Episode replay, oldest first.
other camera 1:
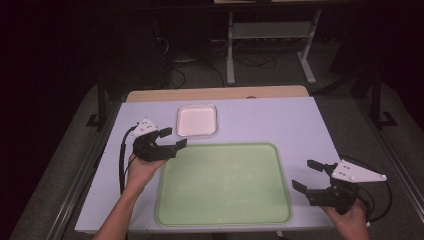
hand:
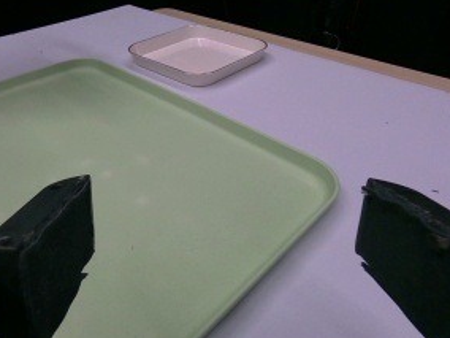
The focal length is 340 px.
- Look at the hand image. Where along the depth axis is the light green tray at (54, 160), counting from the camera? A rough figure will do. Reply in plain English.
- The light green tray at (54, 160) lies at roughly 0.28 m from the camera.
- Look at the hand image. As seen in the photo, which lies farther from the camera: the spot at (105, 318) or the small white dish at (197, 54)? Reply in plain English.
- Checking the spot at (105, 318) against the small white dish at (197, 54), the farther from the camera turns out to be the small white dish at (197, 54).
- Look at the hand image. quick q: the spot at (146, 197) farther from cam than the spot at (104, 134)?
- no
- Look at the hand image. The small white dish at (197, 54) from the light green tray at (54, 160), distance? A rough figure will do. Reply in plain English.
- The estimated distance from the light green tray at (54, 160) to the small white dish at (197, 54) is 0.27 m.
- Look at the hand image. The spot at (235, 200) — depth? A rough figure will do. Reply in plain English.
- From the lens, the spot at (235, 200) is about 0.26 m away.
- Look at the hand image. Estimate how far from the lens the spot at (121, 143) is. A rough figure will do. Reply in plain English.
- From where the picture was taken, the spot at (121, 143) is about 0.31 m away.
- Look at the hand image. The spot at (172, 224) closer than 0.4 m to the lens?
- yes
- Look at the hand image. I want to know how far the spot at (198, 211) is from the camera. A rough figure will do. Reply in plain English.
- The spot at (198, 211) has a depth from the camera of 0.25 m.
